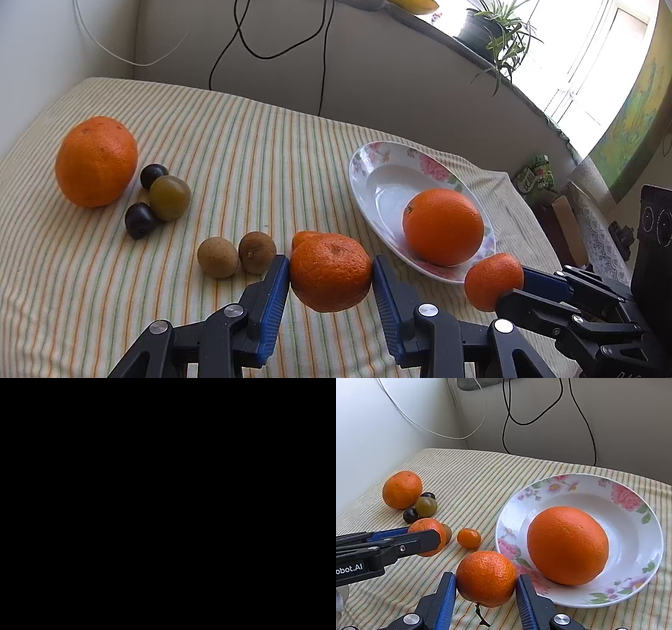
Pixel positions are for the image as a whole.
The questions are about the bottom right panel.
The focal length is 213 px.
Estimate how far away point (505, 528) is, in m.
0.223
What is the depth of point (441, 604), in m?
0.089
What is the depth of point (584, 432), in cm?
44.0
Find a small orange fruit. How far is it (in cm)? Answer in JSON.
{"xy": [469, 538], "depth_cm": 24.3}
